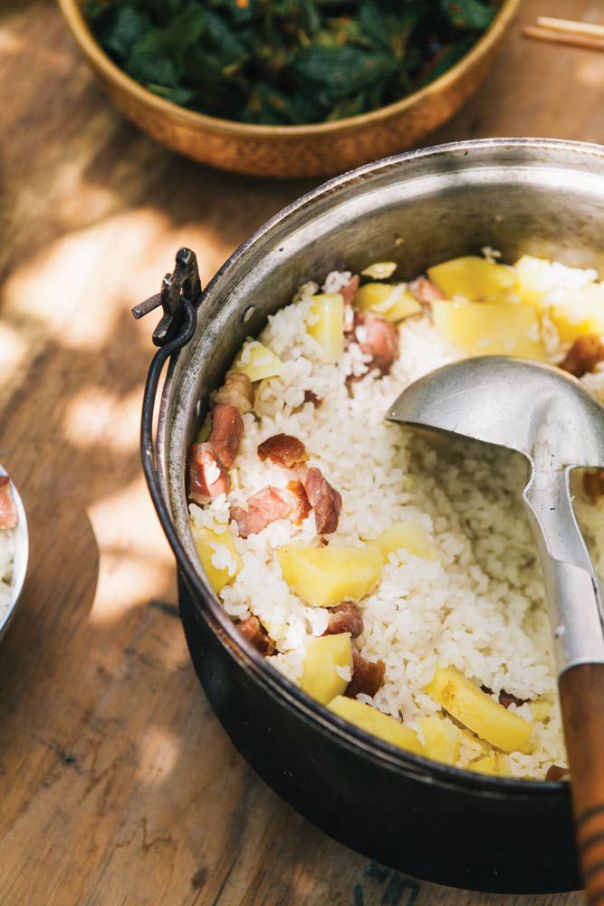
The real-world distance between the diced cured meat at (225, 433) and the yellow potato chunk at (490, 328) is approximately 0.117 m.
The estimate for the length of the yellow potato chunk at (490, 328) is 0.043 m.
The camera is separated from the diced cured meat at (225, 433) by 0.488 m.
